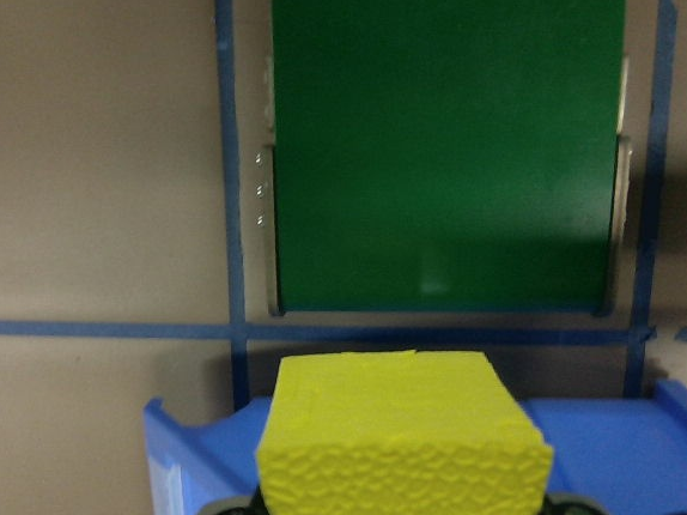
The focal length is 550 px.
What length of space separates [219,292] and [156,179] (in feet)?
0.257

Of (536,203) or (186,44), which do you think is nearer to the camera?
(536,203)

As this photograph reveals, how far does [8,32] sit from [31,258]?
13.5 centimetres

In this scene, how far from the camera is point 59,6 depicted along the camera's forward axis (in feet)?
1.059

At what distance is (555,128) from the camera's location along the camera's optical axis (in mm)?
246

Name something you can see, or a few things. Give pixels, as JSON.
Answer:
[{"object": "yellow block", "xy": [401, 446]}]

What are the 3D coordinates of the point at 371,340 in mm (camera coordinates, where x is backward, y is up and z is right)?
(-342, -51, 17)

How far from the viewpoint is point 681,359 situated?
12.82 inches

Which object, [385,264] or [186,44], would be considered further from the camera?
[186,44]

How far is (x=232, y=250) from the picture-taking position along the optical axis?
338 mm

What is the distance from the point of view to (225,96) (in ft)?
1.057

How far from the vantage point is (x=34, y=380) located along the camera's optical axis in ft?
1.197

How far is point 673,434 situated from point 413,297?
0.496 ft

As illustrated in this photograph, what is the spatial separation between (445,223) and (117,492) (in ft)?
0.954

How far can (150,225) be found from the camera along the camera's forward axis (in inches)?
13.42

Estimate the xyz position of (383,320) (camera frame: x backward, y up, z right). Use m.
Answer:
(-0.338, -0.039, 0.025)

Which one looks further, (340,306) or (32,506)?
(32,506)

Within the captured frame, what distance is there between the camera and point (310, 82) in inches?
9.97
